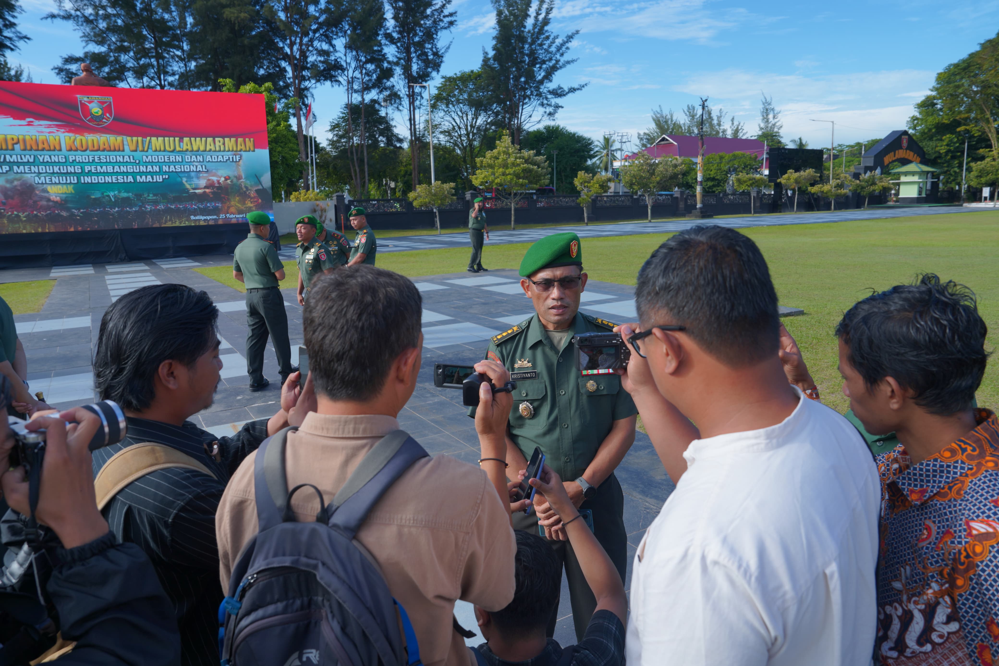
1. What's the distance from my viewpoint to the black dslr camera at (x=36, y=438)?
1.2 m
2. What depth would a depth sensor at the camera report for the military officer in green uniform at (x=564, y=412)?
2.3 m
3. Where along the depth axis is the spot at (x=202, y=509), counting from the camera?
1.4 m
4. I'm wondering how far the black dslr camera at (x=36, y=438) is from the military officer in green uniform at (x=564, y=412).
1.4 m
5. Guess how far the spot at (x=672, y=358) is from the lens.
1.3 m
6. Quick one: depth of the spot at (x=659, y=314)?
1.3 m
7. What's the range from the camera to the spot at (x=155, y=481)?
1.5 m
